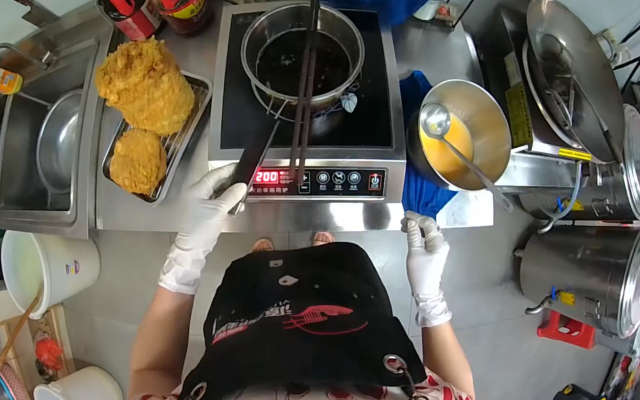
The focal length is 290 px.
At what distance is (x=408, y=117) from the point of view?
58.8 centimetres

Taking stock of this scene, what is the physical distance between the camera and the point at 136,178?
1.739 ft

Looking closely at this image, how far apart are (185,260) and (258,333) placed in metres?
0.13

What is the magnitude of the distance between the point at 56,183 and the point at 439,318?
132.1 centimetres

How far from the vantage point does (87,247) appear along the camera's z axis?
4.250 ft

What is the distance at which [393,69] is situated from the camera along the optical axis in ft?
1.68

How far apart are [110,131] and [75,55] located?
32.1cm

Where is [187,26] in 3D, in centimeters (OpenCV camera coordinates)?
(-30.3, -42.0, 55.9)

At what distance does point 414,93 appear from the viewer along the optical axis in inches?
23.70

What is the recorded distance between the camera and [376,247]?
130.3 centimetres

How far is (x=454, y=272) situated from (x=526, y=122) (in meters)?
1.05

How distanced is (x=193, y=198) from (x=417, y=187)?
0.45m

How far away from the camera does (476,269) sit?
141.6cm

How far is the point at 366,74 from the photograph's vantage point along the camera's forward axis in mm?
599

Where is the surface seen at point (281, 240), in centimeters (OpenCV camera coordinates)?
(-17.8, 18.9, 134.3)

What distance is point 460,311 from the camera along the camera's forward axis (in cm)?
142.1

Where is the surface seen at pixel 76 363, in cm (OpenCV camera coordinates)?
(-173.4, 122.2, 132.7)
